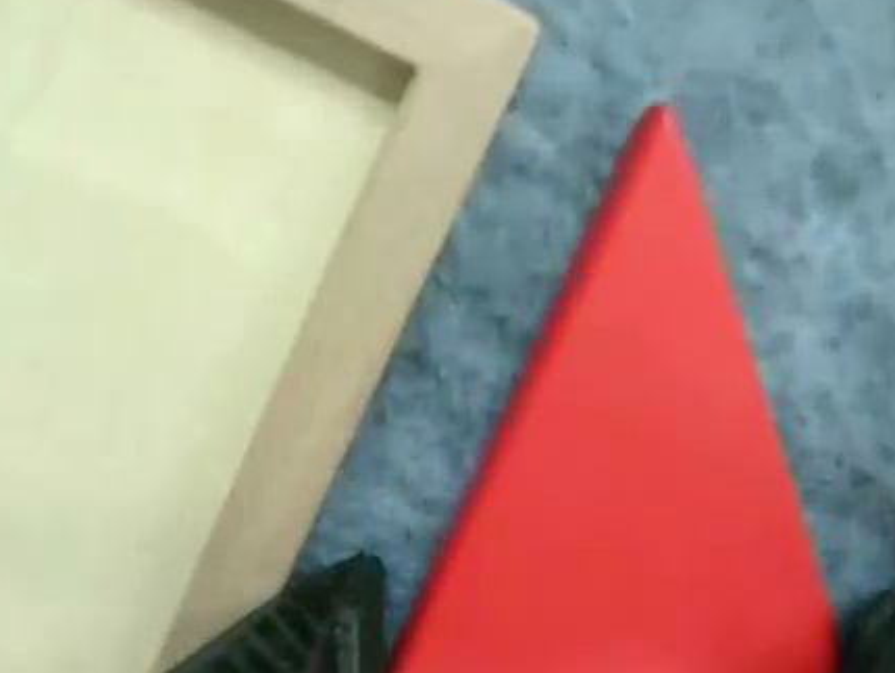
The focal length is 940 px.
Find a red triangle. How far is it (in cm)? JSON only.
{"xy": [625, 592], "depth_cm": 10.8}
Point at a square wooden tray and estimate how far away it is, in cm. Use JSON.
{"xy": [107, 186], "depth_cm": 10.3}
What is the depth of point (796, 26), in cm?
10.0
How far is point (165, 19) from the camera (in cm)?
9.8
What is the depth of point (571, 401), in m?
0.103
